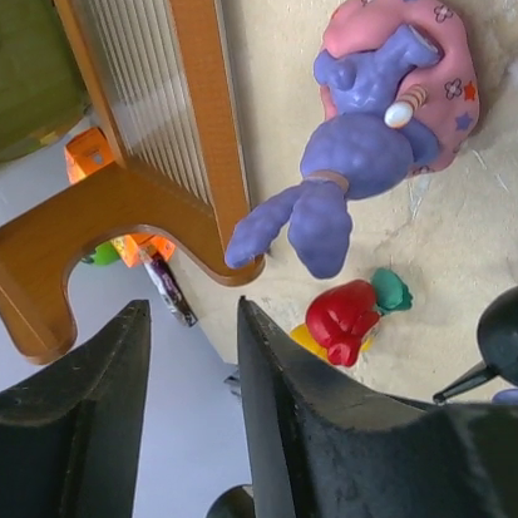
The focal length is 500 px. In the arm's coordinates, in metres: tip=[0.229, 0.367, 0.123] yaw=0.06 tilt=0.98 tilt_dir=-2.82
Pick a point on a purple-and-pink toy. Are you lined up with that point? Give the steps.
Purple-and-pink toy: at (394, 68)
Spot straight below the gripper: (440, 148)
Offset right in the picture ≈ -0.017 m
Offset up in the picture ≈ 0.038 m
Picture right, in the arm's axes = (cos(yaw), sin(yaw)) = (cos(0.06), sin(0.06)) = (0.998, 0.060)
Picture up, in the arm's axes = (-sin(yaw), cos(yaw)) = (-0.060, 0.998)
Move = offset right × picture right + offset up × picture up = -0.017 × (0.998, 0.060) + 0.038 × (-0.060, 0.998) = (-0.019, 0.037) m
Target = tip + move = (0.229, 0.367) + (-0.019, 0.037) = (0.210, 0.404) m
Length of the move = √((-0.019)² + 0.037²) = 0.042 m
Lined up (within 0.02 m)? 0.042 ≥ 0.02, so no
